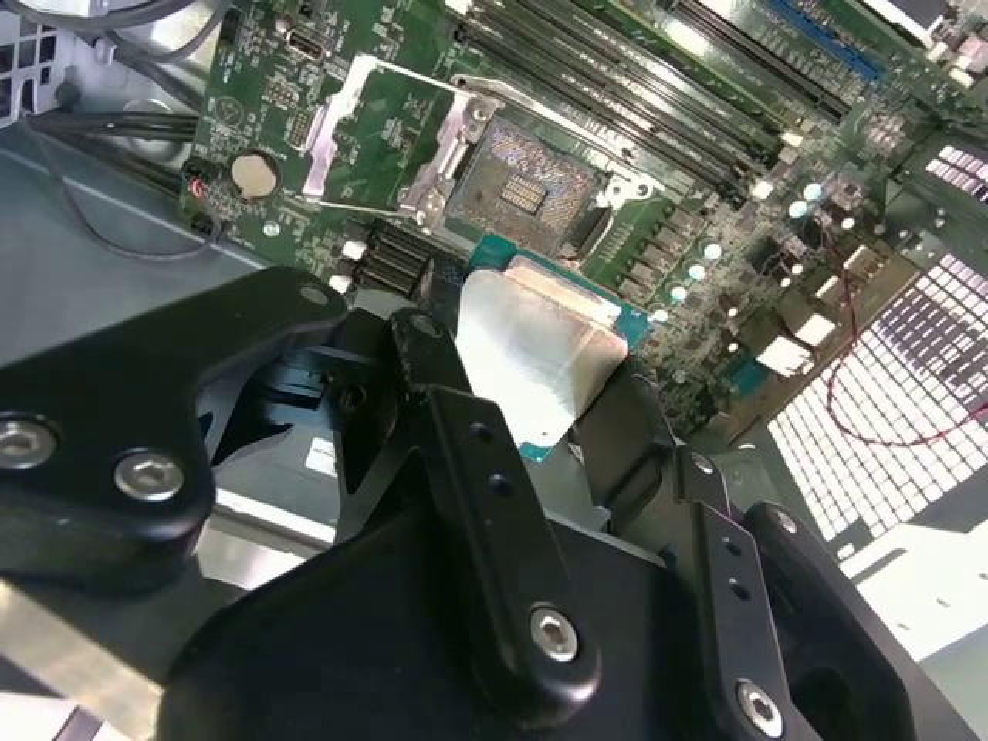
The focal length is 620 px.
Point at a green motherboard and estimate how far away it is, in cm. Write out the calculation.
Position in the image: (701, 155)
Opposite edges: (186, 216), (883, 216)
Size in the image = 883 − 186 = 697 px
Physical size ≈ 33.3 cm
Depth = focal length × physical size / size in the image = 620 × 33.3 / 697 = 29.6 cm
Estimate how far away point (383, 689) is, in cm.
5.6
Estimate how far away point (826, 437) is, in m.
0.278
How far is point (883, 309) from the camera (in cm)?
27.6
